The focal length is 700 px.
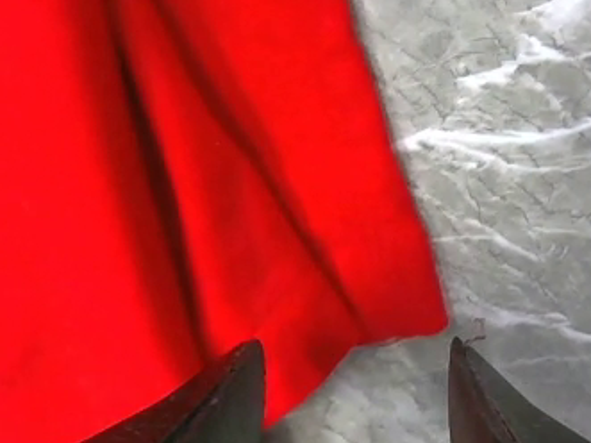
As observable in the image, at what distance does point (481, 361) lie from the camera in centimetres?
12.5

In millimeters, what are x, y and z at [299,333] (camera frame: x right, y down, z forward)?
(1, 28, 178)

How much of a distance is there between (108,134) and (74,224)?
27 mm

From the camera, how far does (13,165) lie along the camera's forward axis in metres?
0.194

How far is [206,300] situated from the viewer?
0.600 feet

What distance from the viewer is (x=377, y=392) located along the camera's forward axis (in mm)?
186

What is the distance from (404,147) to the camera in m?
0.161

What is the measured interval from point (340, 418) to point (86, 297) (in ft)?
0.251

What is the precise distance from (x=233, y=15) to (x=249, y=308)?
7.0cm

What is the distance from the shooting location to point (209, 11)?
164mm

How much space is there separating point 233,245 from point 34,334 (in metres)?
0.077

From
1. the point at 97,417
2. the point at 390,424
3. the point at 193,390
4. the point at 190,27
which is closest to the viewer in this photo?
the point at 193,390

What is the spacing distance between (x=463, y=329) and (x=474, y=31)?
7.1 cm

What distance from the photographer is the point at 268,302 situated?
7.02 inches

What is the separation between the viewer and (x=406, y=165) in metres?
0.162

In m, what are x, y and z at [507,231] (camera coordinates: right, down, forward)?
(0.049, 0.002, 0.159)

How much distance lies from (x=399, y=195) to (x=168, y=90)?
0.194 feet

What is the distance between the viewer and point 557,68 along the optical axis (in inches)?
5.65

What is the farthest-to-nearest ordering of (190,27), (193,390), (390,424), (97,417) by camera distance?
(97,417)
(390,424)
(190,27)
(193,390)

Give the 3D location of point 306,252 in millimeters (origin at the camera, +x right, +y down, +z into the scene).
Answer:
(3, 8, 176)

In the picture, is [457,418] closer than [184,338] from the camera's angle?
Yes

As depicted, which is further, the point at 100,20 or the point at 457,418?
the point at 100,20

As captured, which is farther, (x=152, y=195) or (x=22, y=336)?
(x=22, y=336)
